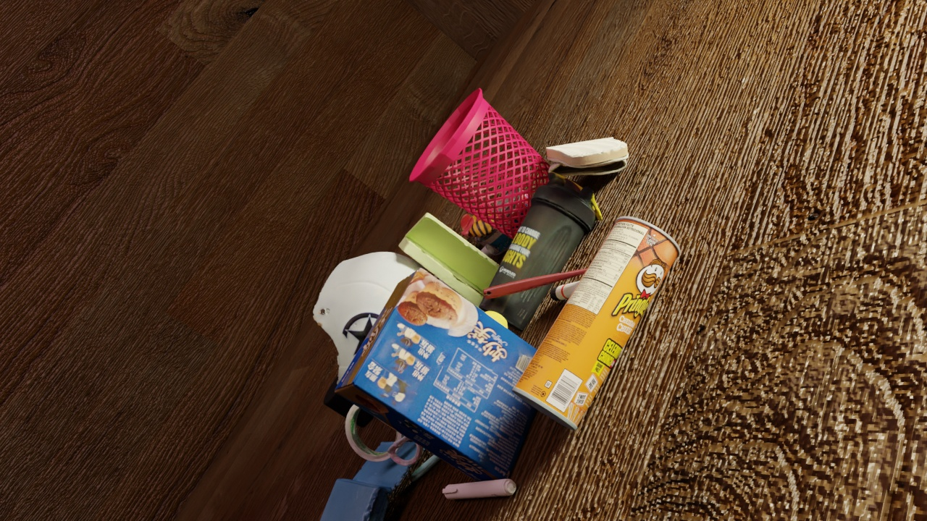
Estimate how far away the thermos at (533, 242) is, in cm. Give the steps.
Opposite edges: (579, 185), (493, 311)
Physical size across the line of sight: about 21.3 cm
Size in pixels = sqrt((579 - 493)^2 + (311 - 185)^2) = 153 px
Focal length: about 660 px
Distance from the camera = focal length * physical size / size in pixels = 660 * 21.3 / 153 = 91.9 cm
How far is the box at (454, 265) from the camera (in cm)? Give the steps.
Opposite edges: (410, 228), (488, 285)
Physical size across the line of sight: about 15.2 cm
Size in pixels = sqrt((488 - 410)^2 + (285 - 228)^2) = 97 px
Distance from the camera = focal length * physical size / size in pixels = 660 * 15.2 / 97 = 103.4 cm
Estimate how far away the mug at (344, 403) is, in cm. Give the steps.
Opposite edges: (327, 389), (365, 426)
Physical size across the line of sight: about 10.0 cm
Size in pixels = sqrt((365 - 327)^2 + (426 - 389)^2) = 53 px
Distance from the camera = focal length * physical size / size in pixels = 660 * 10.0 / 53 = 124.5 cm
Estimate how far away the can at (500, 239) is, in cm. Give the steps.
Opposite edges: (530, 194), (493, 259)
Physical size across the line of sight: about 14.0 cm
Size in pixels = sqrt((530 - 493)^2 + (259 - 194)^2) = 75 px
Distance from the camera = focal length * physical size / size in pixels = 660 * 14.0 / 75 = 123.2 cm
